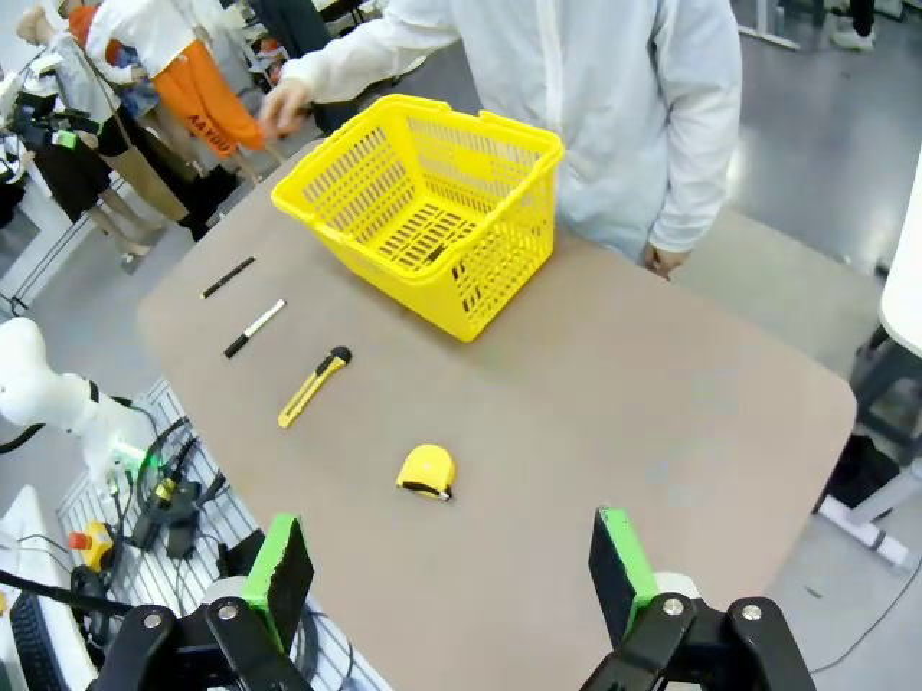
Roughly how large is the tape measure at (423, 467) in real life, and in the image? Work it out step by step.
Actual size ≈ 6.1 cm
Endpoints: (405, 462), (454, 477)
Size in pixels = sqrt((454 - 405)^2 + (477 - 462)^2) = 51 px
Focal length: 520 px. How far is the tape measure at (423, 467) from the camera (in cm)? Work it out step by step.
Distance from the camera = focal length * actual size / size in pixels = 520 * 6.1 / 51 = 62.2 cm
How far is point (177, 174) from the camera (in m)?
2.38
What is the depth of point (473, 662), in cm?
48.1
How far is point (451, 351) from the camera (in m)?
0.69
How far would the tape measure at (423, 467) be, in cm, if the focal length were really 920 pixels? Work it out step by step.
Distance from the camera = focal length * actual size / size in pixels = 920 * 6.1 / 51 = 110.0 cm
